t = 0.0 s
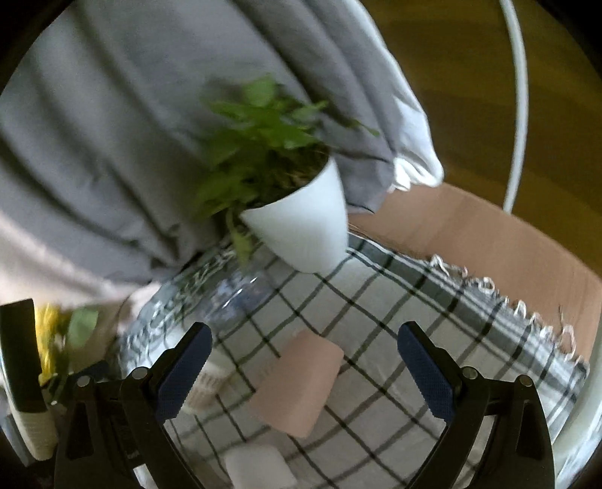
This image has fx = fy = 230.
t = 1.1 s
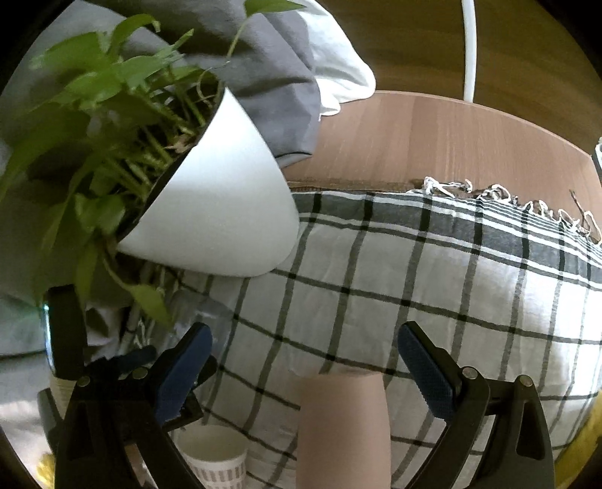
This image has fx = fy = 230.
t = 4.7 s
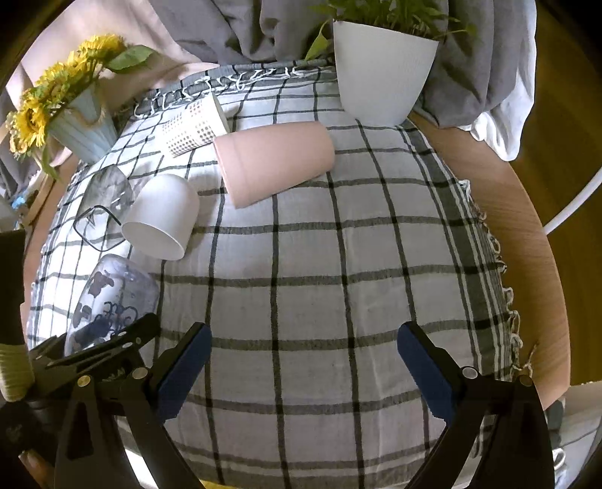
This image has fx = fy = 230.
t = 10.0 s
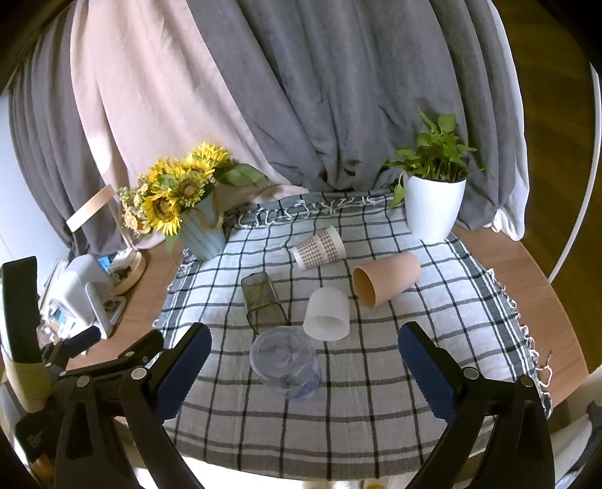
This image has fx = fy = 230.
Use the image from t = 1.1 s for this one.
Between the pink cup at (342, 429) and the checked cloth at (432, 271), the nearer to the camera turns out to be the pink cup.
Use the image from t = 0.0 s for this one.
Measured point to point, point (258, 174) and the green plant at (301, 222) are 76 millimeters apart.
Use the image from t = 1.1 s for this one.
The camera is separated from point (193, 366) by 84 millimeters.
